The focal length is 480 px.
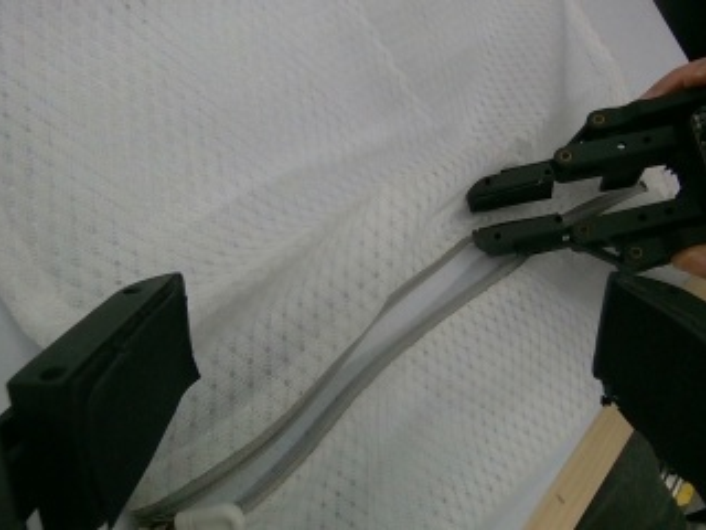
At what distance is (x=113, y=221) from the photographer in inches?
6.68

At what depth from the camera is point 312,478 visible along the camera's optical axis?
0.594 ft

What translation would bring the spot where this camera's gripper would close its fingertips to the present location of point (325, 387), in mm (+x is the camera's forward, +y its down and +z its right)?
(79, 42, -19)

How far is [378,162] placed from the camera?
0.23 metres

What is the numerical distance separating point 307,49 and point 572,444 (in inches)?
9.50

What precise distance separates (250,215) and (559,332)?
6.94 inches

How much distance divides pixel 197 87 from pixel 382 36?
0.11 metres

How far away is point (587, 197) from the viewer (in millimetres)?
295

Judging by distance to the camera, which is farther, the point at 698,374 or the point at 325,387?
the point at 325,387

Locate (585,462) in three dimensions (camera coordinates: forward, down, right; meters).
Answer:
(0.256, 0.106, 0.124)

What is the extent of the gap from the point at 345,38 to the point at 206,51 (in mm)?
73

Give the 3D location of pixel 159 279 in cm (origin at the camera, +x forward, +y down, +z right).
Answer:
(9.2, 0.3, -3.7)

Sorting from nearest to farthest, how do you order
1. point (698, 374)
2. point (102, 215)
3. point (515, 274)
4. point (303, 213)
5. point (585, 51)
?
point (698, 374) → point (102, 215) → point (303, 213) → point (515, 274) → point (585, 51)

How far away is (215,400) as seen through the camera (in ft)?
0.56

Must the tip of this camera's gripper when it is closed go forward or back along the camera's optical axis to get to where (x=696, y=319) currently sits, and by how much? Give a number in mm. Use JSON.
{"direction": "back", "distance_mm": 38}

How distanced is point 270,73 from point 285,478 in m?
0.17

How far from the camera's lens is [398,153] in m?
0.24

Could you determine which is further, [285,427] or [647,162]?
[647,162]

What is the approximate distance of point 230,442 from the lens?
0.564 ft

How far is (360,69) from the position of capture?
238 mm

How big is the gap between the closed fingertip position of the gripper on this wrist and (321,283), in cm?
8.9

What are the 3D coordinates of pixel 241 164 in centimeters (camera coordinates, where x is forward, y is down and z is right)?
(19.7, -4.1, -4.6)

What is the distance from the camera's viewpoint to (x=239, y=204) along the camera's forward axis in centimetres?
19.3

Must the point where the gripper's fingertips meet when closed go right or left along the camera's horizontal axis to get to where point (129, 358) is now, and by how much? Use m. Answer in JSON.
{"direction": "left", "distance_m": 0.043}

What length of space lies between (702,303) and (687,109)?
18.3 cm

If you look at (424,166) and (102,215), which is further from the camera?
(424,166)

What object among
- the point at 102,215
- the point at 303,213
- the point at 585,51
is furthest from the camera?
the point at 585,51
